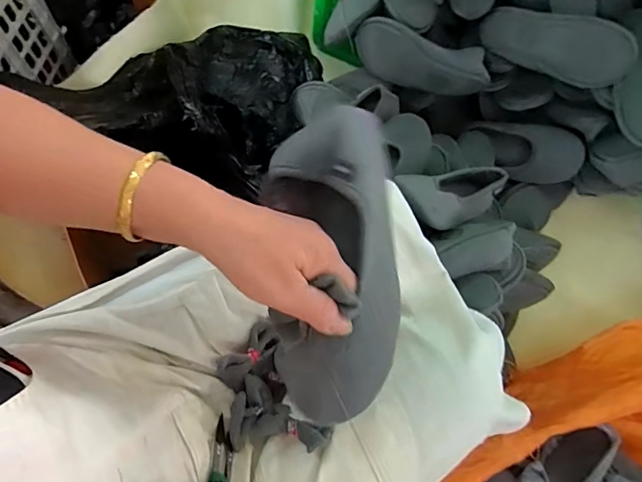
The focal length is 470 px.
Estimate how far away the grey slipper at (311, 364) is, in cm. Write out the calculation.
Opposite edges: (325, 112), (345, 422)
Real span across the line of sight: about 23.0 cm
Span in the image = sqrt((345 - 325)^2 + (422 - 112)^2) = 311 px
Distance = focal length * real span / span in the image = 470 * 23.0 / 311 = 34.8 cm
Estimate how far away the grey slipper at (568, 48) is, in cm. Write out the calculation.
Opposite edges: (480, 39), (637, 58)
Real span across the line of sight: about 26.9 cm
Span in the image = sqrt((637 - 480)^2 + (58 - 39)^2) = 158 px
Distance = focal length * real span / span in the image = 470 * 26.9 / 158 = 80.0 cm
